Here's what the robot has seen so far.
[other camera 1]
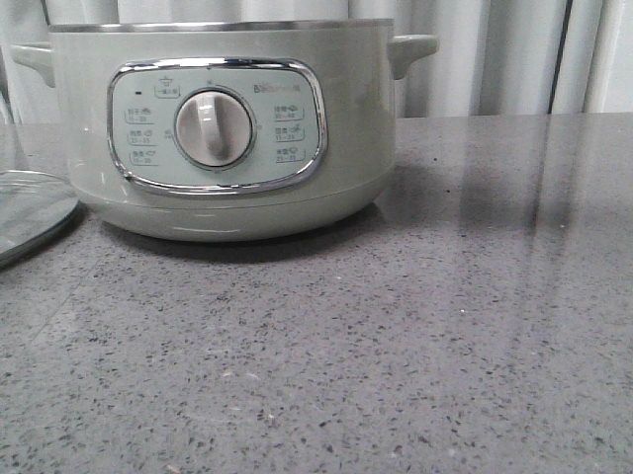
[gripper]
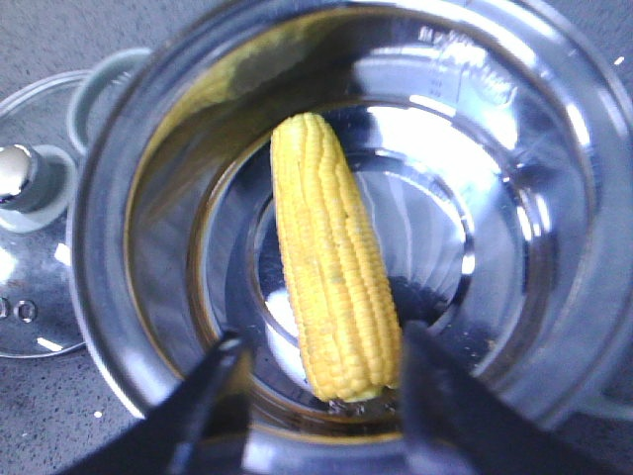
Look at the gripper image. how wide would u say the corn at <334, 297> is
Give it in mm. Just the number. 48
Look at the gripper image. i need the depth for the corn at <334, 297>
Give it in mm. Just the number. 219
